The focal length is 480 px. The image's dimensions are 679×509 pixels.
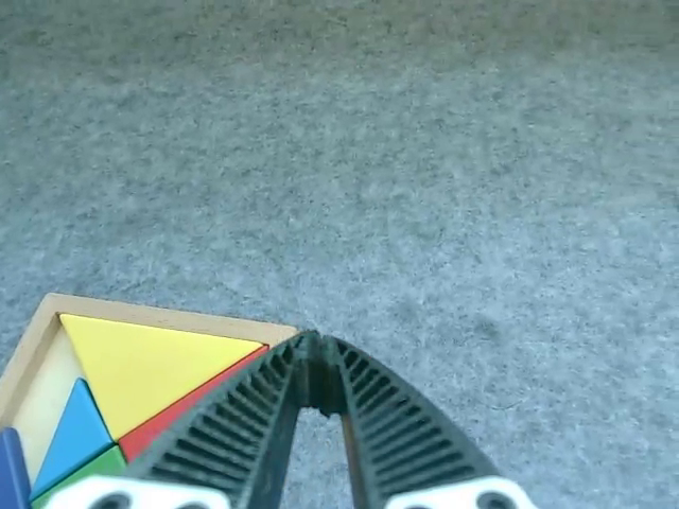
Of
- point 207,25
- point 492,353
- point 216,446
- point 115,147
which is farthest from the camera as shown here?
point 207,25

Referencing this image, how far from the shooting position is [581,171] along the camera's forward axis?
10.46 inches

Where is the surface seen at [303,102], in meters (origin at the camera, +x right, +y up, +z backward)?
(-0.030, 0.096, -0.302)

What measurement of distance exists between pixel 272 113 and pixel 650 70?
244 millimetres

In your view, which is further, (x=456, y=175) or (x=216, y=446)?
(x=456, y=175)

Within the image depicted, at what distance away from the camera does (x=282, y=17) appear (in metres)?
0.350

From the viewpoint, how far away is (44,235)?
253mm

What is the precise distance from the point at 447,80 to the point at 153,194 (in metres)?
0.194

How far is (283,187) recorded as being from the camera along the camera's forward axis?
0.266m

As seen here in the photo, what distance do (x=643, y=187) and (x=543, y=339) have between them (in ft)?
0.367

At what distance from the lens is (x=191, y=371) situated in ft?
0.660

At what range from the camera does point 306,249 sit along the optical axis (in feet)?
0.798

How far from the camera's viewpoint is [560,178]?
0.863 feet

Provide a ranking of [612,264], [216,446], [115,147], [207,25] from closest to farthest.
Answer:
[216,446], [612,264], [115,147], [207,25]

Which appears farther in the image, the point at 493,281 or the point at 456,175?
the point at 456,175

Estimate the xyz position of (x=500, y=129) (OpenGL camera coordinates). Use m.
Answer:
(0.088, 0.074, -0.284)

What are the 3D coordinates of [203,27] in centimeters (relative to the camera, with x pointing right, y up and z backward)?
(-10.7, 16.5, -34.7)

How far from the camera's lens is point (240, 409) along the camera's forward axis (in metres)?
0.096

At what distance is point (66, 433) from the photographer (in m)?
0.190

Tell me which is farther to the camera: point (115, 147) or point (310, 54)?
point (310, 54)

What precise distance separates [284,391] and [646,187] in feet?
0.793

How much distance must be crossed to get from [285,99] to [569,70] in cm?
18.3

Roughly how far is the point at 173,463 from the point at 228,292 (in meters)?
0.154
